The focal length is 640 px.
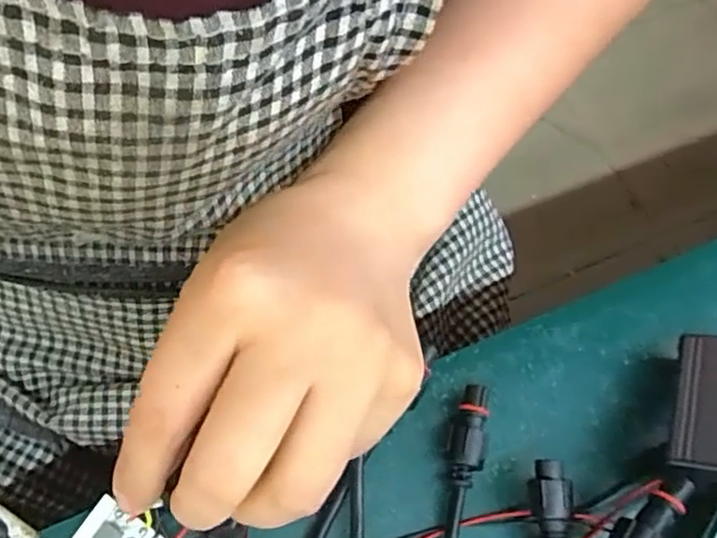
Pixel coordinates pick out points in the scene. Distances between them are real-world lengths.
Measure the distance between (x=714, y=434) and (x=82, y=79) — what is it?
0.204 metres

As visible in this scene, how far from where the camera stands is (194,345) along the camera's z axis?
0.497 ft

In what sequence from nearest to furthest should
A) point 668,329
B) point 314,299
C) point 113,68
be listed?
point 113,68 < point 314,299 < point 668,329

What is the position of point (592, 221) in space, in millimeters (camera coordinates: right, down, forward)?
(400, -80, 1219)

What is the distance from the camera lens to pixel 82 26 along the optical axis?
122 mm

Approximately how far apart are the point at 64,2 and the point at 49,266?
16.4 cm

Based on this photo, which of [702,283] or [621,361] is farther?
[702,283]

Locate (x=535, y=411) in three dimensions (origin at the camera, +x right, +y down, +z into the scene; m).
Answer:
(0.061, 0.051, 0.236)

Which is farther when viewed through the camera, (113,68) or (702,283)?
(702,283)

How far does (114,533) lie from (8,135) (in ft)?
0.392

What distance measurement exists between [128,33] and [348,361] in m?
0.090

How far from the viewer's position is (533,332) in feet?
0.809

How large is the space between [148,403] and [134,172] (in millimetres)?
59

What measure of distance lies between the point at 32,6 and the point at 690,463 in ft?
0.699

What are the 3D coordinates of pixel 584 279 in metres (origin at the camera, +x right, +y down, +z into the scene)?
(0.390, 0.023, 1.223)

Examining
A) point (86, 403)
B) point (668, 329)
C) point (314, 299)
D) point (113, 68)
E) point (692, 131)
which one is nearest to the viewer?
point (113, 68)

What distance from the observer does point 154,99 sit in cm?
13.7

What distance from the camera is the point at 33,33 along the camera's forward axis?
0.123 meters

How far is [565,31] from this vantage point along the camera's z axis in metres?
0.250

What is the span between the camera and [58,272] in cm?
25.8

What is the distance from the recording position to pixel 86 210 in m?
0.170

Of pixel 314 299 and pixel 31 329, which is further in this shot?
pixel 31 329

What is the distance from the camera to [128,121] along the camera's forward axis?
0.141 meters
